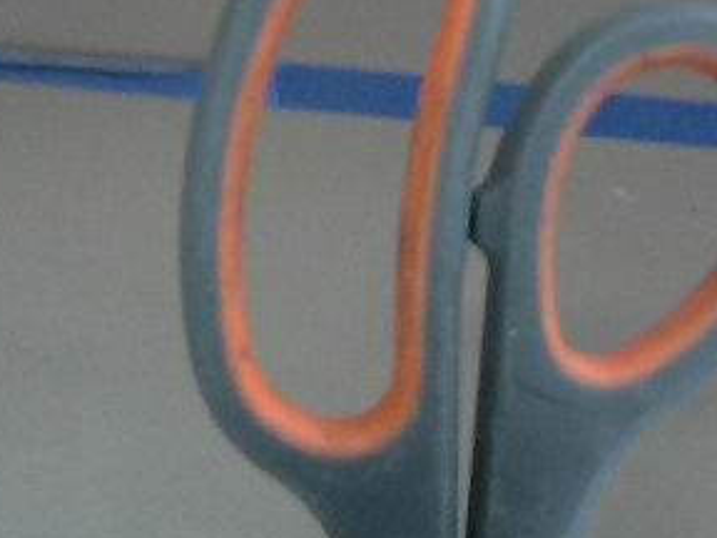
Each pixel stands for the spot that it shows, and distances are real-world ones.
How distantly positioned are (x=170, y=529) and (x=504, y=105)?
12.4 centimetres

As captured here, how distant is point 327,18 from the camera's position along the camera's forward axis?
24.7 centimetres

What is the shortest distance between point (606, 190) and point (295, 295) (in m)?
0.073

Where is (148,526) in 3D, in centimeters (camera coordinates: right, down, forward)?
(-4.9, 6.0, 27.0)

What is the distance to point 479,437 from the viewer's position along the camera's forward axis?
0.140 metres

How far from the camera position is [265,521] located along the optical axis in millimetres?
271

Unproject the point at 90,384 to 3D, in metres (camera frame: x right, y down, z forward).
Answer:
(-0.061, 0.026, 0.262)

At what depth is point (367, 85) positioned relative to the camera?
0.821 ft

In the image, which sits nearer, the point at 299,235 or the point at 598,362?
the point at 598,362

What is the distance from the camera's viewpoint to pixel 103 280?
25.7cm

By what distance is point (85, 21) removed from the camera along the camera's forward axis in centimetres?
24.5

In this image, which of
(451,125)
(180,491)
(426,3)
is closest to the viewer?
(451,125)

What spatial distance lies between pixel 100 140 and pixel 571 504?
5.84 inches

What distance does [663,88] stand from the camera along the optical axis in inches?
9.98

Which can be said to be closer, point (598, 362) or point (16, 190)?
point (598, 362)

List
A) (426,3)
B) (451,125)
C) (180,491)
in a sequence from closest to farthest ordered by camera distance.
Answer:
(451,125), (426,3), (180,491)

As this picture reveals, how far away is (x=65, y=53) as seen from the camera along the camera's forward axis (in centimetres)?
24.6

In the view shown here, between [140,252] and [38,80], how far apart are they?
0.140 ft

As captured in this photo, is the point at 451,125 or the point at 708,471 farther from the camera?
the point at 708,471

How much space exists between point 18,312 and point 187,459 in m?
0.051

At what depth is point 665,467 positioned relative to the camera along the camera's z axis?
0.893 feet

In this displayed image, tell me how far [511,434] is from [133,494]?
15.2 cm

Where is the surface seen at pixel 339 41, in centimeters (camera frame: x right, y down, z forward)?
(-0.4, -4.9, 24.8)
